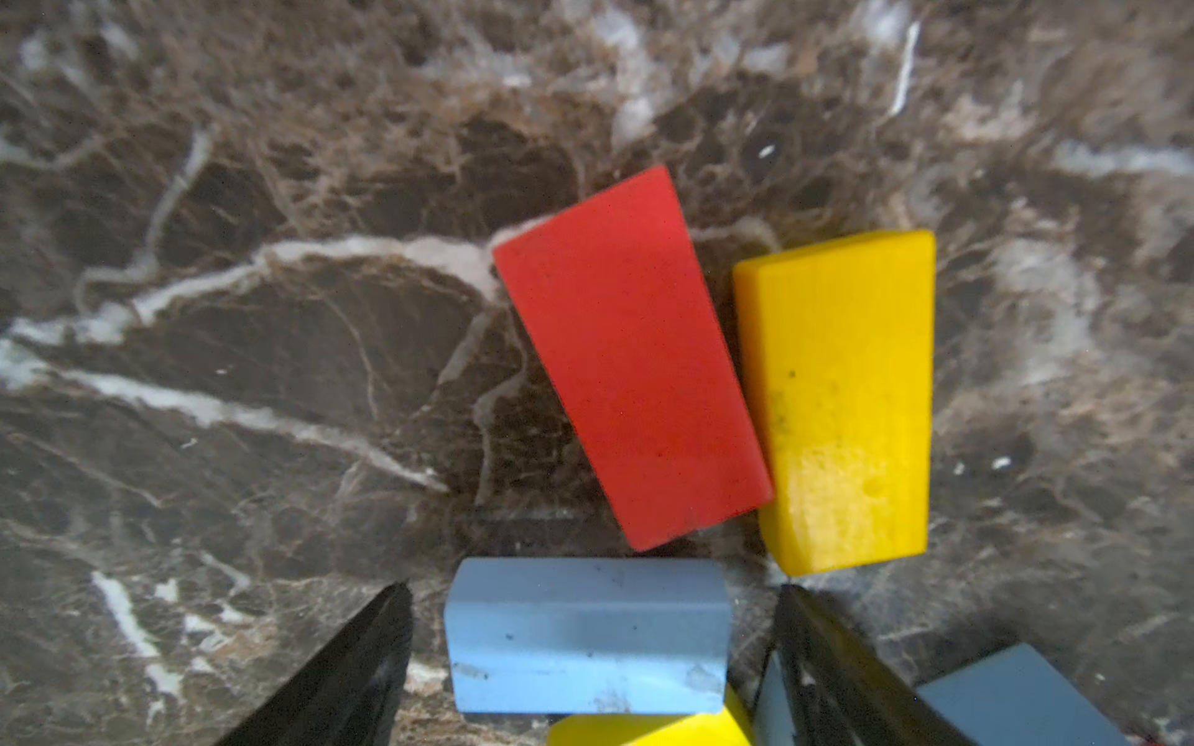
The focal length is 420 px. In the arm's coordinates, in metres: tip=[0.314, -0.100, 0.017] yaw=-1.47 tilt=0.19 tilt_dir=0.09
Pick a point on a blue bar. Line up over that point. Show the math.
Blue bar: at (585, 636)
Spot straight below the gripper: (593, 607)
Gap right in the image ≈ -0.001 m
Gap up in the image ≈ 0.000 m
Image right, in the arm's axes = (cos(yaw), sin(yaw)) = (cos(-1.47), sin(-1.47)) = (0.101, -0.995)
Image up, in the arm's axes = (-sin(yaw), cos(yaw)) = (0.995, 0.101)
Move = gap right × image right + gap up × image up = -0.001 × (0.101, -0.995) + 0.000 × (0.995, 0.101) = (0.000, 0.001) m
New position = tip + move = (0.314, -0.100) + (0.000, 0.001) = (0.314, -0.099) m
Distance to move = √(0.000² + 0.001²) = 0.001 m
Lined up before the move (within 0.02 m)? 0.001 < 0.02, so yes
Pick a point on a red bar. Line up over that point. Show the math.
Red bar: at (630, 356)
Spot straight below the gripper: (593, 607)
Gap right in the image ≈ 0.007 m
Gap up in the image ≈ 0.058 m
Image right, in the arm's axes = (cos(yaw), sin(yaw)) = (cos(-1.47), sin(-1.47)) = (0.101, -0.995)
Image up, in the arm's axes = (-sin(yaw), cos(yaw)) = (0.995, 0.101)
Move = gap right × image right + gap up × image up = 0.007 × (0.101, -0.995) + 0.058 × (0.995, 0.101) = (0.058, -0.001) m
New position = tip + move = (0.314, -0.100) + (0.058, -0.001) = (0.372, -0.101) m
Distance to move = √(0.058² + (-0.001)²) = 0.058 m
Lined up before the move (within 0.02 m)? 0.058 ≥ 0.02, so no
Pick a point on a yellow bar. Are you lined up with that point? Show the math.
Yellow bar: at (839, 401)
Spot straight below the gripper: (593, 607)
Gap right in the image ≈ 0.044 m
Gap up in the image ≈ 0.050 m
Image right, in the arm's axes = (cos(yaw), sin(yaw)) = (cos(-1.47), sin(-1.47)) = (0.101, -0.995)
Image up, in the arm's axes = (-sin(yaw), cos(yaw)) = (0.995, 0.101)
Move = gap right × image right + gap up × image up = 0.044 × (0.101, -0.995) + 0.050 × (0.995, 0.101) = (0.054, -0.039) m
New position = tip + move = (0.314, -0.100) + (0.054, -0.039) = (0.368, -0.139) m
Distance to move = √(0.054² + (-0.039)²) = 0.067 m
Lined up (within 0.02 m)? 0.067 ≥ 0.02, so no
